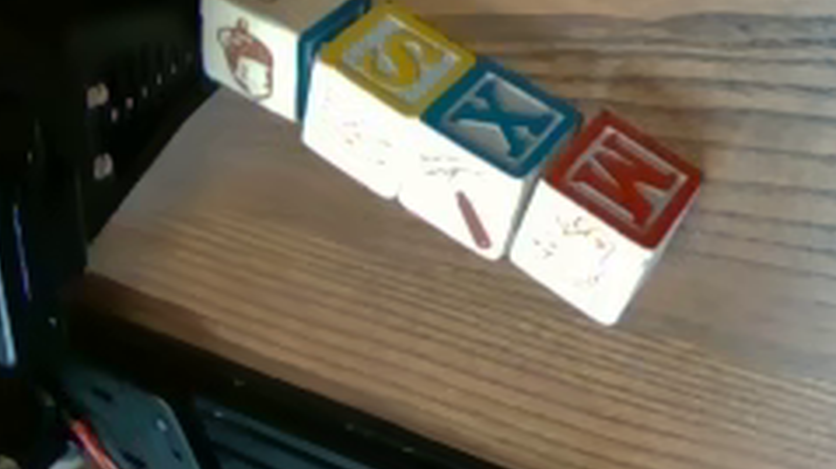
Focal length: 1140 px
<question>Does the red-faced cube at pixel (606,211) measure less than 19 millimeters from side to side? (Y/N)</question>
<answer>N</answer>
